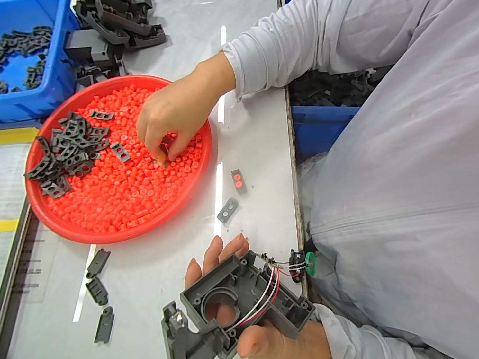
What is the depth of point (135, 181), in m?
0.292
